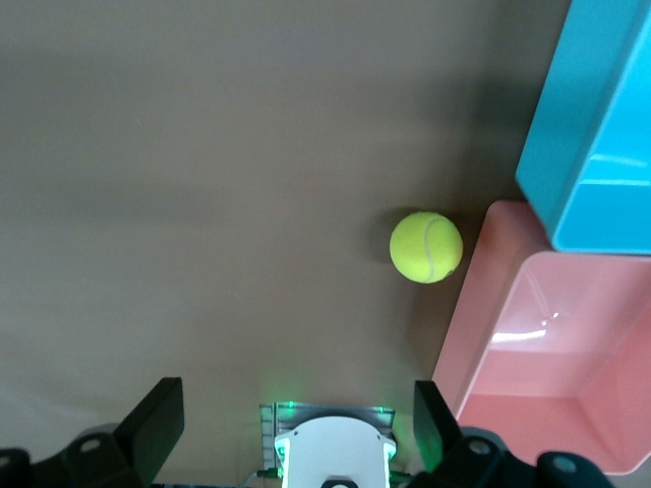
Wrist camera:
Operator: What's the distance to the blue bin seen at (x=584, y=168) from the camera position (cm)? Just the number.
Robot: 25.1
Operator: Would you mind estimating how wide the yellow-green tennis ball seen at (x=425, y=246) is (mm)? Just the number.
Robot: 65
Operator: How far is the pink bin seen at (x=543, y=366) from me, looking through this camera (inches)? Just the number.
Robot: 20.1
